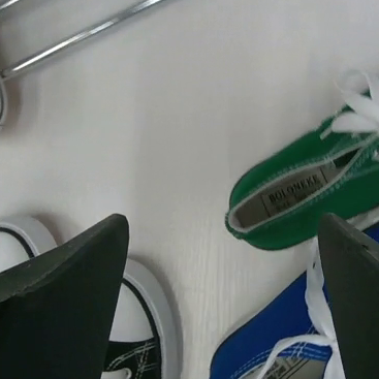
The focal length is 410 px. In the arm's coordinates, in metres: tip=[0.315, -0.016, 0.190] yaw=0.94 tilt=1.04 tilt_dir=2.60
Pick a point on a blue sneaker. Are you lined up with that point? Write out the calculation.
Blue sneaker: at (289, 318)
Spot straight below the gripper: (251, 225)
Offset right in the image ≈ 0.024 m
Offset up in the image ≈ -0.060 m
Image right, in the arm's axes = (cos(yaw), sin(yaw)) = (cos(0.94), sin(0.94)) = (0.590, 0.808)
Image up, in the arm's axes = (-sin(yaw), cos(yaw)) = (-0.808, 0.590)
Move = offset right × image right + offset up × image up = 0.024 × (0.590, 0.808) + (-0.060) × (-0.808, 0.590) = (0.063, -0.016) m
Target = tip + move = (0.315, -0.016) + (0.063, -0.016) = (0.378, -0.032) m
Distance to move = √(0.063² + (-0.016)²) = 0.065 m
Lined up (within 0.02 m)? 0.065 ≥ 0.02, so no
